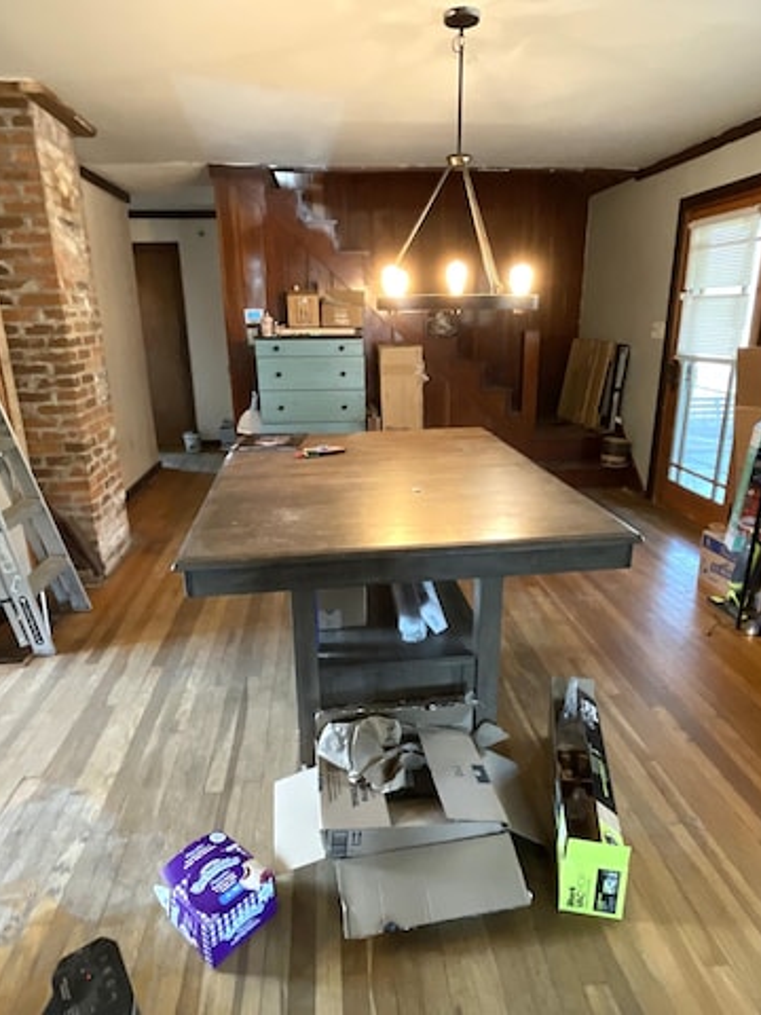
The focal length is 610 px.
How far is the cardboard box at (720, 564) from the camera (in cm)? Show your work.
Opposite edges: (715, 530), (714, 600)
Real size ≈ 36.3 cm
Size in the image = √((715 - 714)² + (600 - 530)²) = 70 px
Depth = focal length · real size / size in the image = 610 · 36.3 / 70 = 316.3 cm
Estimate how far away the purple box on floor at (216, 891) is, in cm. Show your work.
Opposite edges: (178, 851), (254, 934)
Real size ≈ 26.6 cm
Size in the image = √((254 - 178)² + (934 - 851)²) = 113 px
Depth = focal length · real size / size in the image = 610 · 26.6 / 113 = 143.6 cm
